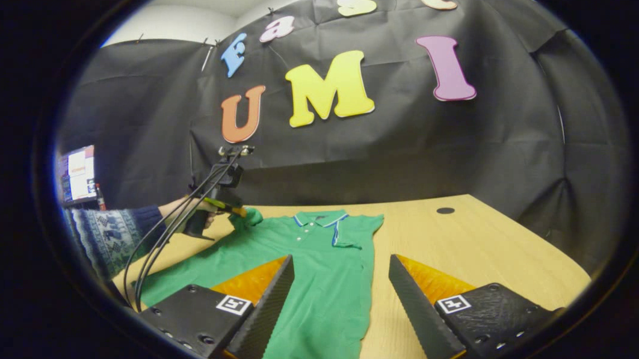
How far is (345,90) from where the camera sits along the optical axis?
0.649m

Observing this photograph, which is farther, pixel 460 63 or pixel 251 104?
pixel 251 104

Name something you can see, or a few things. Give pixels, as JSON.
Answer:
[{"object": "patterned sleeve", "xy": [112, 235]}, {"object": "screen", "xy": [78, 172]}]

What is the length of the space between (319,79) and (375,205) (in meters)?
0.604

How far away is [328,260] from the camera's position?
343mm

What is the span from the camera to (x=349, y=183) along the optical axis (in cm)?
70.1

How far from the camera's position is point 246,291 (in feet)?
0.290

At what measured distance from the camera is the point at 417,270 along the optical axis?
0.349ft

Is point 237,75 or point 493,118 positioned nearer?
point 493,118

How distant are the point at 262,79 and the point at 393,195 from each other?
857mm

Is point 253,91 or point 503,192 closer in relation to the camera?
point 503,192

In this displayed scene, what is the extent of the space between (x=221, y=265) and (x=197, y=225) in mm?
111

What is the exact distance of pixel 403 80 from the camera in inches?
21.32

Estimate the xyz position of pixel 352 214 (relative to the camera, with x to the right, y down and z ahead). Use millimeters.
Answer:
(102, 125, 579)

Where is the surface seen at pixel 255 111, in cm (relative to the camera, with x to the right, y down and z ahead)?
(-31.5, -36.2, 83.3)

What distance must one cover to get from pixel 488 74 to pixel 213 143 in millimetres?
1310

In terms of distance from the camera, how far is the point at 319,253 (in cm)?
37.2

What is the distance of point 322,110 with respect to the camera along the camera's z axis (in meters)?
0.699
